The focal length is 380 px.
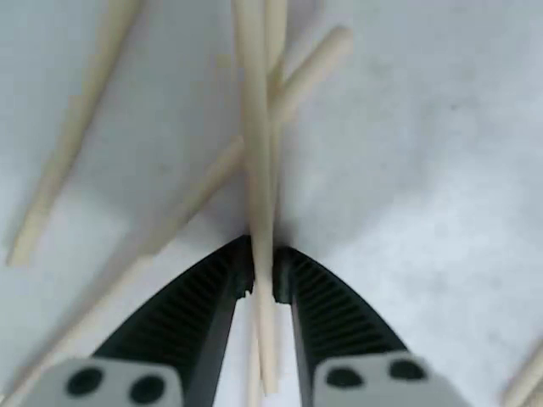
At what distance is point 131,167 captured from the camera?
13.5cm

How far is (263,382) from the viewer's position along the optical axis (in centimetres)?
17.9

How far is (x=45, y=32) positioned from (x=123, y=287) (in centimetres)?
9.8

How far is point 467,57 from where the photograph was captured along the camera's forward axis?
0.358ft

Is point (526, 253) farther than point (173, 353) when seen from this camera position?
Yes

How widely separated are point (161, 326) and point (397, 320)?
102mm

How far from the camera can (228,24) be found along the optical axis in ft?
0.370

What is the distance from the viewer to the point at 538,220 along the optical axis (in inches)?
5.12

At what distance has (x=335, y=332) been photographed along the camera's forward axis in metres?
0.093

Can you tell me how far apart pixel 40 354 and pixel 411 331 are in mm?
171

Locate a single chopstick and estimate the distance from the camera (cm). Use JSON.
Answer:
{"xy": [256, 153], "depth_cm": 11.5}

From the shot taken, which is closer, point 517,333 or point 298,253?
point 298,253

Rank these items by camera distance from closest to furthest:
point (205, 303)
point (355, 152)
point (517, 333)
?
point (205, 303)
point (355, 152)
point (517, 333)

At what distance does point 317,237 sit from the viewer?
0.461 feet

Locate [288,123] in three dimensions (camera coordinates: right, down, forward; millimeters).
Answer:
(7, -24, 121)

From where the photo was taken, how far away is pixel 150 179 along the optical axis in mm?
137

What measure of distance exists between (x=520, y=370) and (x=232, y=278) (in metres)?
0.140

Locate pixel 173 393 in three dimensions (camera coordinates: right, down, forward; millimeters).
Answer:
(-17, 36, 72)
